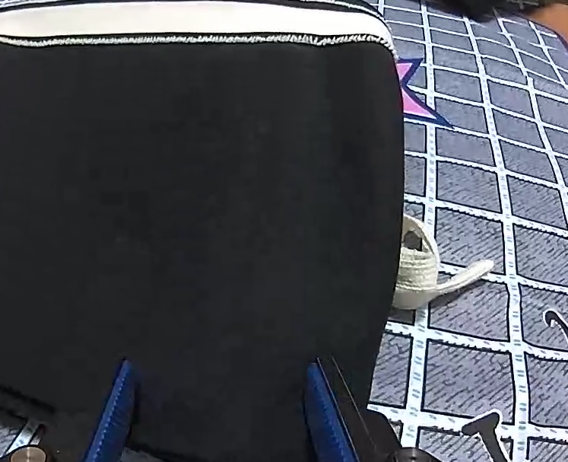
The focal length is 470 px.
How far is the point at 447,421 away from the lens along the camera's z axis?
0.149 m

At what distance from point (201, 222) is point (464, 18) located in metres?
0.380

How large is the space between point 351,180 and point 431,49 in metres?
0.237

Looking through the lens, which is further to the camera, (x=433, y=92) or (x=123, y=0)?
(x=433, y=92)

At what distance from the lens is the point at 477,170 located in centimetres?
24.9

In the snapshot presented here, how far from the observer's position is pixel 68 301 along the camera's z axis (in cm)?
14.5

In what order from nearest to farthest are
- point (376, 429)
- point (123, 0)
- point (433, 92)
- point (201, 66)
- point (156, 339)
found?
1. point (376, 429)
2. point (156, 339)
3. point (201, 66)
4. point (123, 0)
5. point (433, 92)

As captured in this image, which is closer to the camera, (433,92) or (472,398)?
(472,398)

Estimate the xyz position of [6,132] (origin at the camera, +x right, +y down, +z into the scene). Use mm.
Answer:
(-137, -51, 202)

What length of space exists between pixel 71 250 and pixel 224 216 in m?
0.058

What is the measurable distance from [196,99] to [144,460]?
149mm

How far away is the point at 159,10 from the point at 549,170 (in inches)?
9.90

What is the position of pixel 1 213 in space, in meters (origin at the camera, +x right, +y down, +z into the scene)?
(-0.116, -0.008, 0.168)

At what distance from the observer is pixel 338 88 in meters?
0.197

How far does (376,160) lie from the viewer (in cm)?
17.7

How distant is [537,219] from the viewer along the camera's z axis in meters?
0.224

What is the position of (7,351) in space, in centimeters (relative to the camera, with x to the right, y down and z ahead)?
(-9.0, 4.0, 13.2)

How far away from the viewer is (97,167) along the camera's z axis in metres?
0.182

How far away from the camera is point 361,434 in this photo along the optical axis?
0.289 feet

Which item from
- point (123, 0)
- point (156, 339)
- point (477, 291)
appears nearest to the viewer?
point (156, 339)

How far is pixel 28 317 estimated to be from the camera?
0.140 meters

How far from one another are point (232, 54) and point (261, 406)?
0.163m
